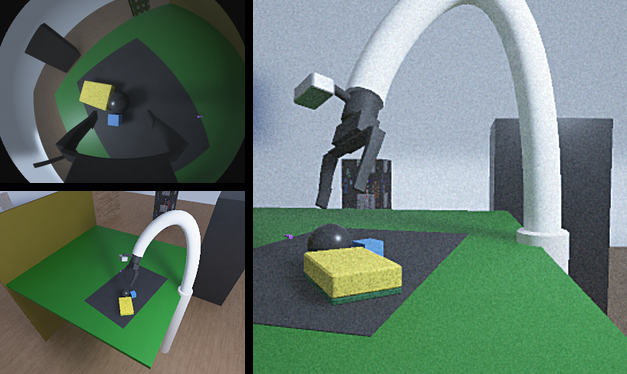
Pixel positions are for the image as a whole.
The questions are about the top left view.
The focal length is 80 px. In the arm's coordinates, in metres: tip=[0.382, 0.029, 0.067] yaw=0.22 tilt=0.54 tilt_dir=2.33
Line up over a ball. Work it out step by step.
Ball: pixel (119, 102)
Going straight down, the gripper lands at: (131, 112)
Offset right in the picture: about -0.015 m
Offset up in the picture: about 0.026 m
Picture right, in the arm's axes = (cos(yaw), sin(yaw)) = (cos(0.22), sin(0.22)) = (0.976, 0.218)
Picture up, in the arm's axes = (-sin(yaw), cos(yaw)) = (-0.218, 0.976)
Move = offset right * picture right + offset up * picture up = -0.015 * (0.976, 0.218) + 0.026 * (-0.218, 0.976) = (-0.020, 0.022) m
Target = tip + move = (0.382, 0.029) + (-0.020, 0.022) = (0.362, 0.051) m
Distance to move = sqrt((-0.020)^2 + 0.022^2) = 0.030 m
Lined up already (within 0.02 m)? 0.030 >= 0.02, so no
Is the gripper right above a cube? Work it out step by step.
Cube: pixel (115, 119)
Going straight down, the gripper lands at: (131, 112)
Offset right in the picture: about -0.036 m
Offset up in the picture: about -0.018 m
Picture right, in the arm's axes = (cos(yaw), sin(yaw)) = (cos(0.22), sin(0.22)) = (0.976, 0.218)
Picture up, in the arm's axes = (-sin(yaw), cos(yaw)) = (-0.218, 0.976)
Move = offset right * picture right + offset up * picture up = -0.036 * (0.976, 0.218) + (-0.018) * (-0.218, 0.976) = (-0.031, -0.025) m
Target = tip + move = (0.382, 0.029) + (-0.031, -0.025) = (0.351, 0.004) m
Distance to move = sqrt((-0.031)^2 + (-0.025)^2) = 0.040 m
Lined up (within 0.02 m)? 0.040 >= 0.02, so no
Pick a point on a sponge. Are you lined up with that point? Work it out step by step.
Sponge: pixel (96, 94)
Going straight down, the gripper lands at: (131, 112)
Offset right in the picture: about -0.094 m
Offset up in the picture: about 0.052 m
Picture right, in the arm's axes = (cos(yaw), sin(yaw)) = (cos(0.22), sin(0.22)) = (0.976, 0.218)
Picture up, in the arm's axes = (-sin(yaw), cos(yaw)) = (-0.218, 0.976)
Move = offset right * picture right + offset up * picture up = -0.094 * (0.976, 0.218) + 0.052 * (-0.218, 0.976) = (-0.103, 0.030) m
Target = tip + move = (0.382, 0.029) + (-0.103, 0.030) = (0.279, 0.059) m
Distance to move = sqrt((-0.103)^2 + 0.030^2) = 0.107 m
Lined up (within 0.02 m)? 0.107 >= 0.02, so no
